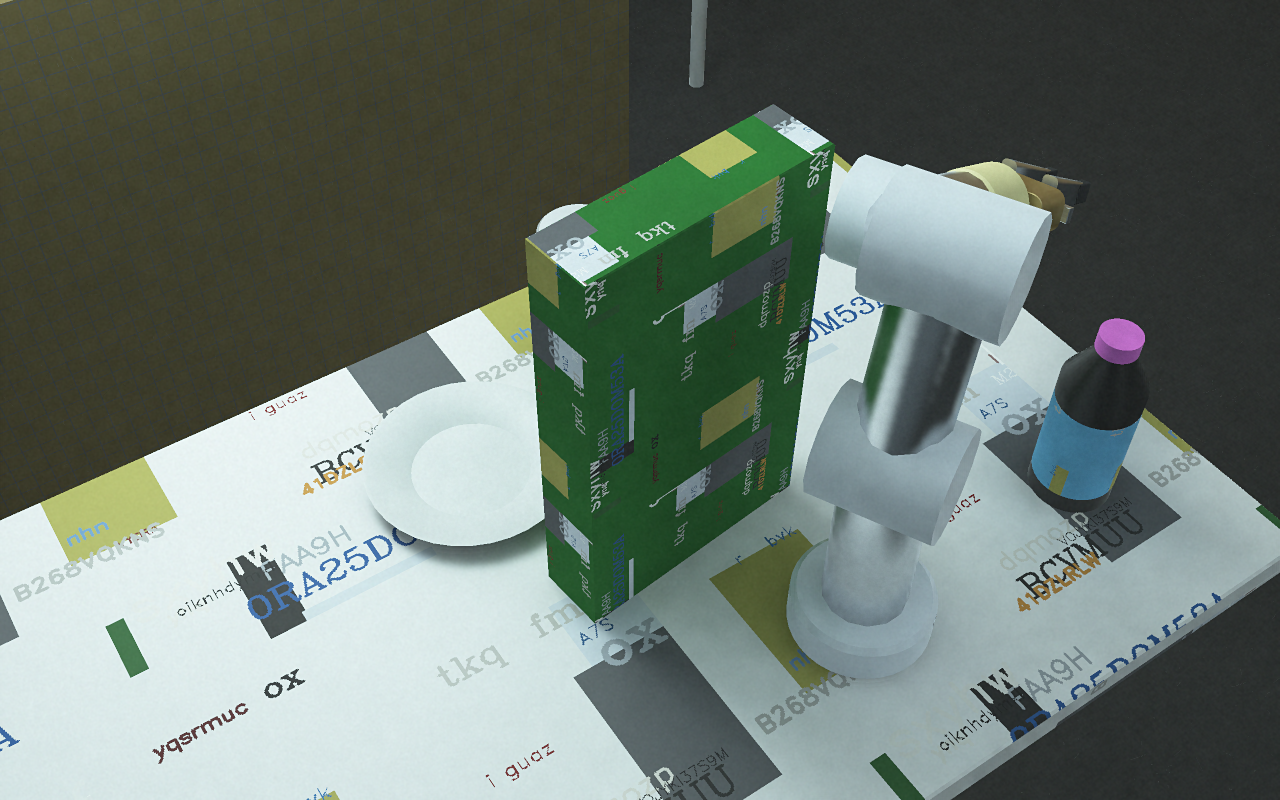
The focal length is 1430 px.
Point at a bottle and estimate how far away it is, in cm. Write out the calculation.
Location: (1091, 420)
Edges: (1050, 400), (1135, 429)
Span in the image = sqrt((1135 - 1050)**2 + (429 - 400)**2) = 90 px
Physical span ~ 5.9 cm
Depth = focal length * physical span / span in the image = 1430 * 5.9 / 90 = 93.7 cm
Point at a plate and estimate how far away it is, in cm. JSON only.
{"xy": [458, 464], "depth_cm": 106.6}
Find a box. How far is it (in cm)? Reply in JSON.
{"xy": [674, 353], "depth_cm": 84.1}
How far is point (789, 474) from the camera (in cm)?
104.7
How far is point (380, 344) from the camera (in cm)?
167.3
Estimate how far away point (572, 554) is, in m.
0.946
